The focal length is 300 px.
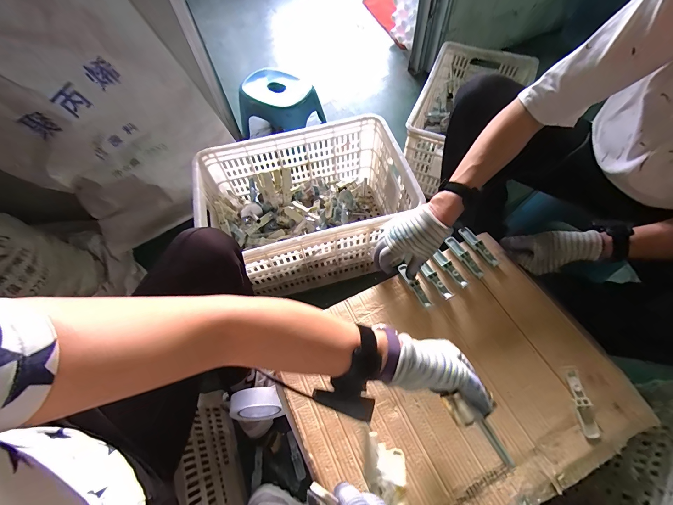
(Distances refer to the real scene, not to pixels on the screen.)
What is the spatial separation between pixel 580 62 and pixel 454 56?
677 millimetres

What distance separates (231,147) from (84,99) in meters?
0.42

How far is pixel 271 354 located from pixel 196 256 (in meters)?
0.23

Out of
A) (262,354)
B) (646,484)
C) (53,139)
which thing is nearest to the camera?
(262,354)

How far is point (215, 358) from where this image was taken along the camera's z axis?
11.03 inches

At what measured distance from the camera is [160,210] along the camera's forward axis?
0.99 metres

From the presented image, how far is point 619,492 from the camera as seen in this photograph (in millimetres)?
520

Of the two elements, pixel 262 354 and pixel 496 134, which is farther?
pixel 496 134

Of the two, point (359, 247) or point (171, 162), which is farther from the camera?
point (171, 162)

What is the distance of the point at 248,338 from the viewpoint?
0.28 metres

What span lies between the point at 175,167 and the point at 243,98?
32.5cm

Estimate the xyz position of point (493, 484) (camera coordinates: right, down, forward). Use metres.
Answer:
(0.228, 0.337, 0.435)

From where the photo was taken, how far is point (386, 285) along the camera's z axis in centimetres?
58.4

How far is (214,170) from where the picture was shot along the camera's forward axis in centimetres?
85.0

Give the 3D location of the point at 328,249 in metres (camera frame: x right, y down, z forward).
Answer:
(-0.021, -0.006, 0.743)

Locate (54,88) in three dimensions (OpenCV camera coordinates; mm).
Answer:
(-712, -413, 756)

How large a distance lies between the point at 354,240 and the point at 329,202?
20.2 centimetres

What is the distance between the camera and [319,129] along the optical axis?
2.652ft

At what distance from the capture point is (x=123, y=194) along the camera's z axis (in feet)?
3.05

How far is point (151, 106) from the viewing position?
3.020 ft

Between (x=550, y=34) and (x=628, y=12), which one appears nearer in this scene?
(x=628, y=12)

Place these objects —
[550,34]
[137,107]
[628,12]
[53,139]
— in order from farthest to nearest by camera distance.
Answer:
[550,34]
[137,107]
[53,139]
[628,12]

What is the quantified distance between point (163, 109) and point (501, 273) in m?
1.05
